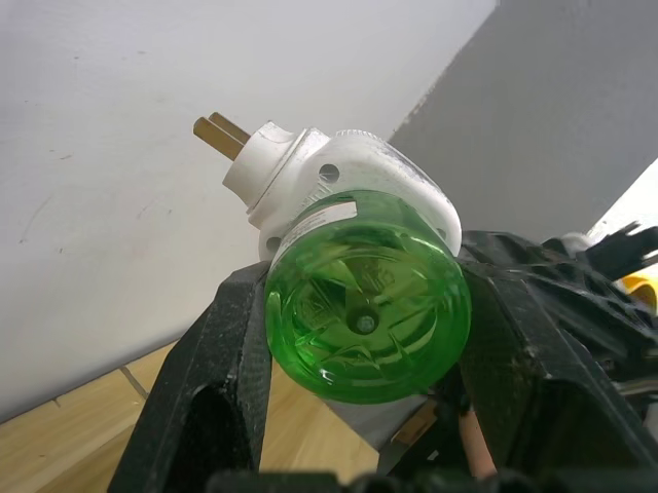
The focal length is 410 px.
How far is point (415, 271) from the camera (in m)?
0.080
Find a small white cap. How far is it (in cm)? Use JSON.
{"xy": [248, 177], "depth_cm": 10.7}
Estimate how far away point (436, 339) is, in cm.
8.4
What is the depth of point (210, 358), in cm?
6.3
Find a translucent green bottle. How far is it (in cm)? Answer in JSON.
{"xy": [368, 307], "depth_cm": 8.4}
